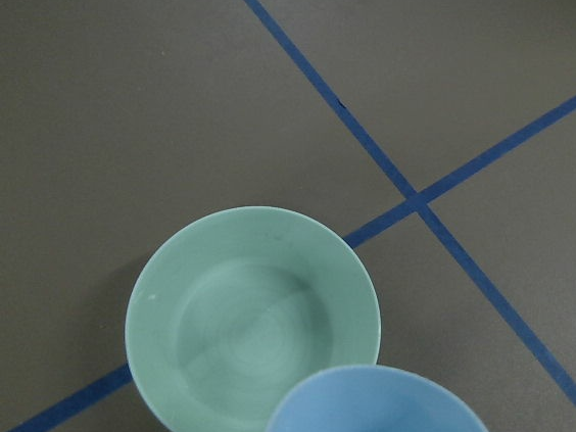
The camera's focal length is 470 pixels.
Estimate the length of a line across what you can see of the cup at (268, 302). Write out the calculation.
Physical size ≈ 11.9 cm
Edge pixels: (144, 399), (344, 244)
Size in pixels = √((344 - 144)² + (399 - 244)²) = 253 px
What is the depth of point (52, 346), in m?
0.247
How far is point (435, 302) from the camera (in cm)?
29.0
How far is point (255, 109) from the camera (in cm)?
32.5
